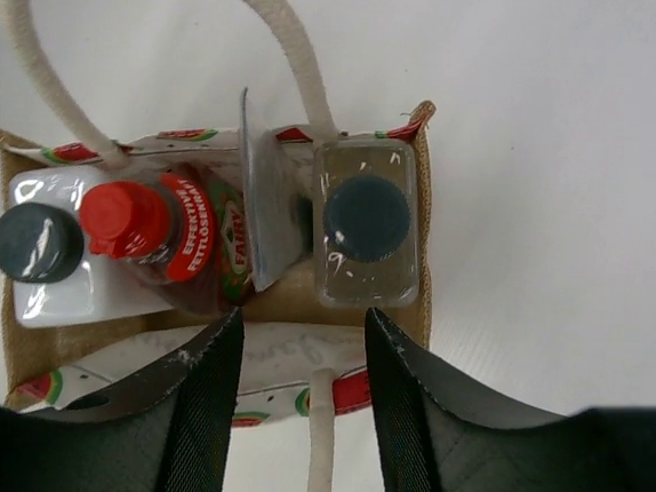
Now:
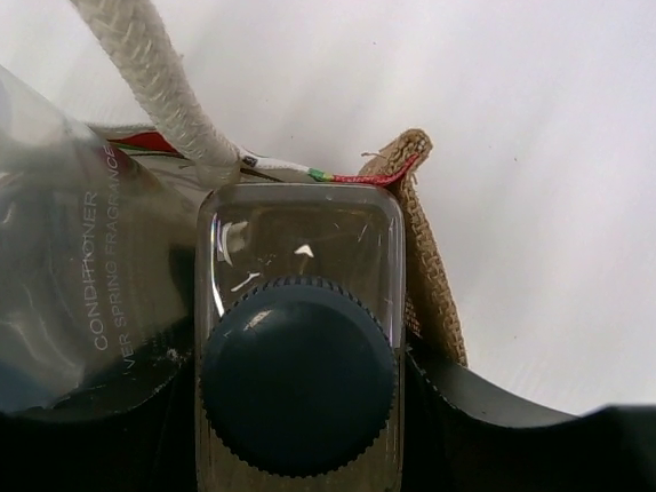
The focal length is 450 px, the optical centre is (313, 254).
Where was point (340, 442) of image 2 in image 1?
[391, 241]
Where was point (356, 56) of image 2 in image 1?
[392, 82]
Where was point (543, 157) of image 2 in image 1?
[532, 147]
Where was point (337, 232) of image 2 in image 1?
[386, 162]
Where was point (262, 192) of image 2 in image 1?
[349, 144]
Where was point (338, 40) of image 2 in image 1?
[380, 71]
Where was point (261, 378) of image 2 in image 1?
[355, 214]
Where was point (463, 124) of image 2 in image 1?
[472, 125]
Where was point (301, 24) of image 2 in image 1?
[353, 62]
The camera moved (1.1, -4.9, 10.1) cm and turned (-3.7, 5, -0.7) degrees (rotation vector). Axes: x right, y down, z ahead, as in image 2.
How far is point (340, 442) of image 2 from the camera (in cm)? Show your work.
In image 1: (391, 241)
Lens distortion: small
Without the rotation = (391, 241) rotated by (3.7, -5, 0.7) degrees = (352, 213)
Disparity in y = 213 − 442 = -229 px
Pixels from centre = 213 − 254 = -41 px
Depth = (focal length × move down − pixels from centre × move ahead) / disparity = (450 × (-4.9) − (-41) × 10.1) / (-229) = (-2205 − (-414.1)) / (-229) = -1790.9 / (-229) = 7.8 cm
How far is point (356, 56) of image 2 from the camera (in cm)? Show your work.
In image 1: (392, 82)
Lens distortion: small
Without the rotation = (392, 82) rotated by (3.7, -5, 0.7) degrees = (356, 51)
Disparity in y = 51 − 56 = -5 px, too small to triangulate
Estimated depth ≈ 25.3 cm
